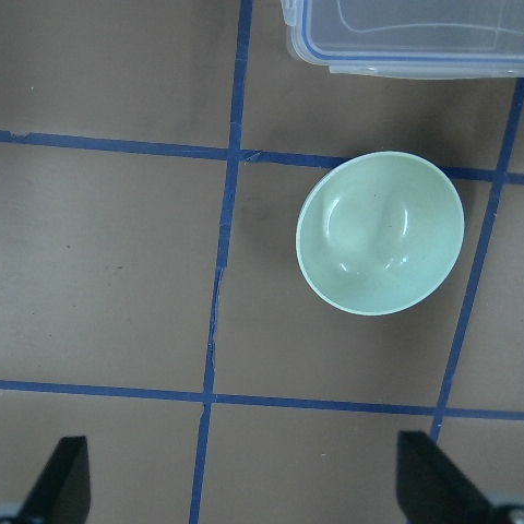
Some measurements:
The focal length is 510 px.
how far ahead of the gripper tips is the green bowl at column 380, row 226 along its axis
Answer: The green bowl at column 380, row 226 is 30.4 centimeters ahead.
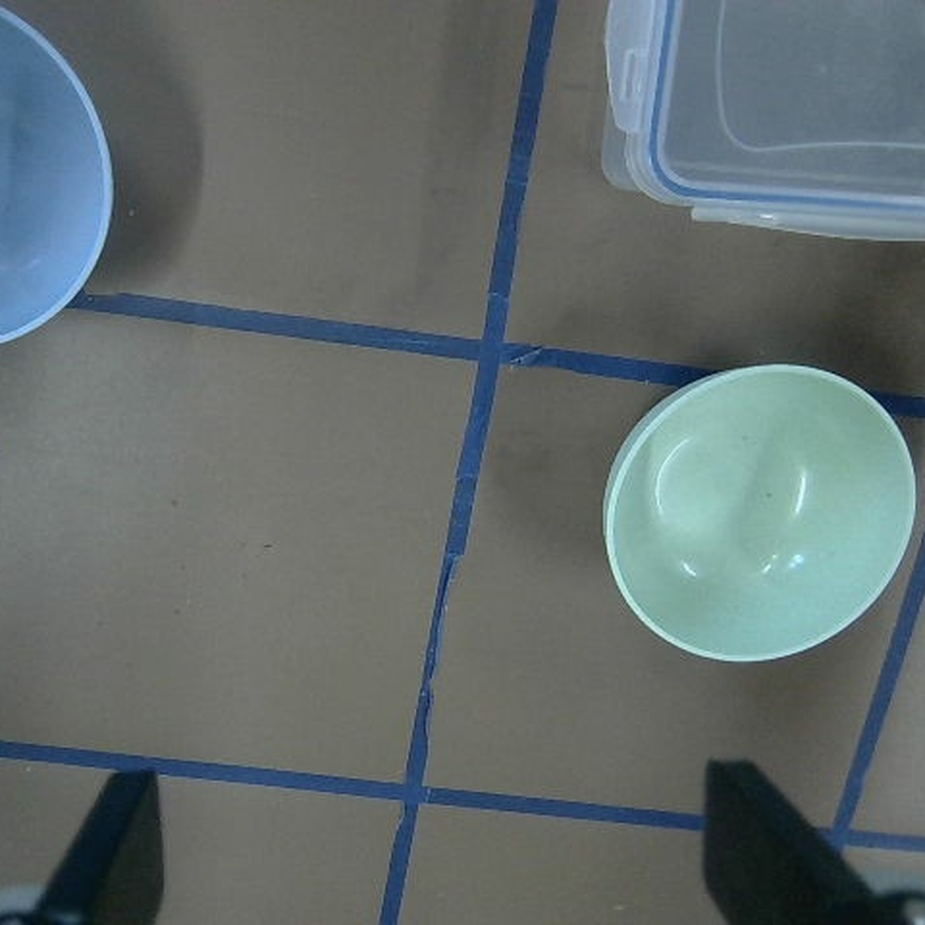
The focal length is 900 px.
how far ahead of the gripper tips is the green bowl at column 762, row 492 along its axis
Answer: The green bowl at column 762, row 492 is 28.2 centimeters ahead.
